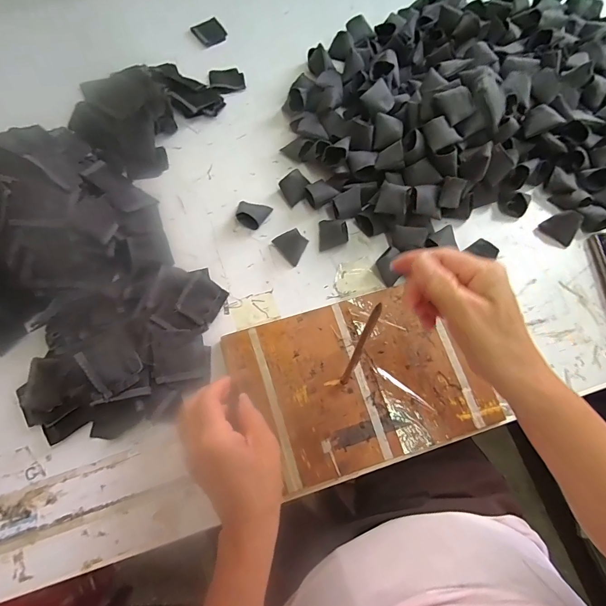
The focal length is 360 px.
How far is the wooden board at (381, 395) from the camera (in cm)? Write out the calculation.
Opposite edges: (283, 474), (497, 397)
Real size ≈ 25.5 cm
Apparent size = sqrt((497 - 283)^2 + (474 - 397)^2) = 227 px
Distance from the camera = focal length * real size / apparent size = 360 * 25.5 / 227 = 40.4 cm
